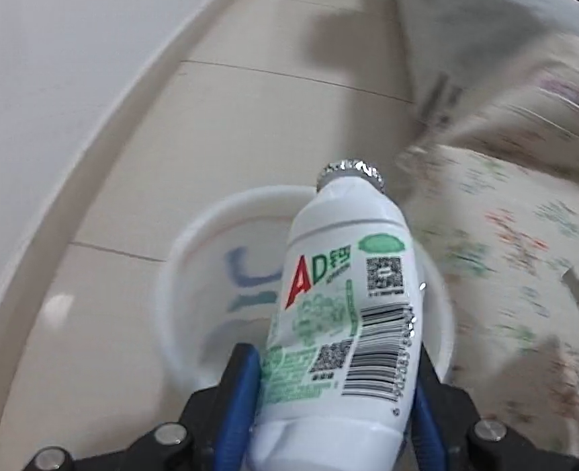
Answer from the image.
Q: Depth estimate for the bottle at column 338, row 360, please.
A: Around 9.5 cm
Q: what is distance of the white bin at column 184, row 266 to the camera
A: Around 25.7 cm
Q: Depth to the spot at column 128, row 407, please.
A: Around 46.6 cm
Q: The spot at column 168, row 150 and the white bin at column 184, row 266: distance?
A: Around 55.6 cm
